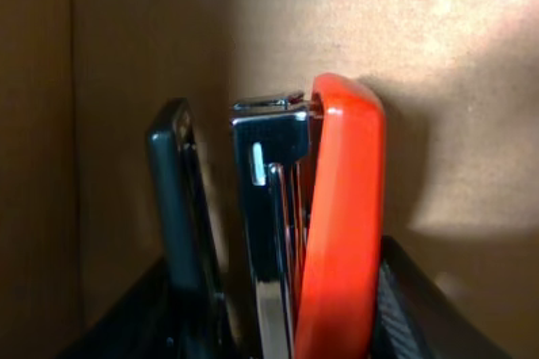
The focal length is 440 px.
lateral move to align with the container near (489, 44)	right by 1.9 inches
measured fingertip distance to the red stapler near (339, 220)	1.1 inches
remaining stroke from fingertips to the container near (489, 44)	1.0 inches
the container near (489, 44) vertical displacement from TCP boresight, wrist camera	up by 1.8 inches
